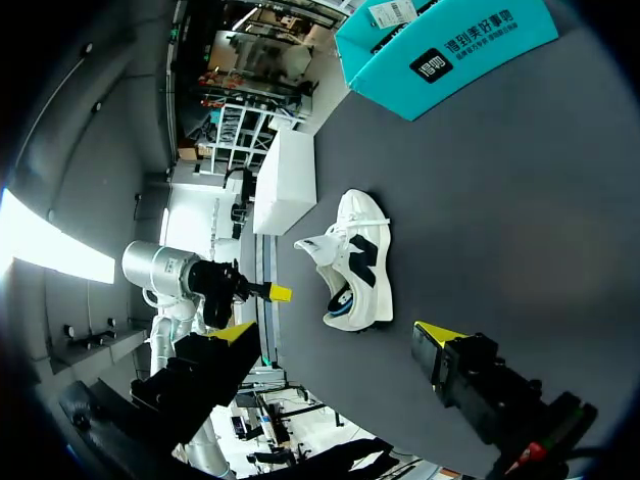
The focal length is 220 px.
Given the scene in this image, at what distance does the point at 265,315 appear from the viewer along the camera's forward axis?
4.342 feet

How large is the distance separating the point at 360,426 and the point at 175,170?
5.814 meters

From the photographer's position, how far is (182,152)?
12.707 feet

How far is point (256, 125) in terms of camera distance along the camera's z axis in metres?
3.637

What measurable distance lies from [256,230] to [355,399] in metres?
0.758

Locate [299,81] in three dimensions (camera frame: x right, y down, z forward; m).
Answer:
(-0.508, -3.392, 3.657)

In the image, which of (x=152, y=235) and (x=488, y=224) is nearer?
(x=488, y=224)

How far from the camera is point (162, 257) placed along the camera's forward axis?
0.326 meters

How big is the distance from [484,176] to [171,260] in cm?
53.2

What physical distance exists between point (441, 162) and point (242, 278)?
0.391 meters

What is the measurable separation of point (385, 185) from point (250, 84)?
3614mm

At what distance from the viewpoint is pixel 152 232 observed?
12.522 feet

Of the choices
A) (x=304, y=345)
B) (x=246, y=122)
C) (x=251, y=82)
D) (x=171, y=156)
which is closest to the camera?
(x=304, y=345)

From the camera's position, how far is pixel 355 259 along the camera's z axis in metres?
0.375

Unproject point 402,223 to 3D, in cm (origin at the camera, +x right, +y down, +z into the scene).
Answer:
(15.2, -3.2, 37.5)

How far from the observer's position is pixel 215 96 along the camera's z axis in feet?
8.189

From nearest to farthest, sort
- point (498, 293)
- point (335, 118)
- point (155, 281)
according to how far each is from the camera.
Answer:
1. point (498, 293)
2. point (155, 281)
3. point (335, 118)

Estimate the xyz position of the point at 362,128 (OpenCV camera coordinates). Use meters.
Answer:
(0.107, -0.295, 0.501)

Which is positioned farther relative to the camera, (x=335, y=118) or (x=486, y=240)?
(x=335, y=118)

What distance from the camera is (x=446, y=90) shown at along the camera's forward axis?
0.256 meters

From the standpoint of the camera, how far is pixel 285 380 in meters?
1.844

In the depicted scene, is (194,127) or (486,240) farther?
(194,127)

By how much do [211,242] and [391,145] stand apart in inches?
160.43
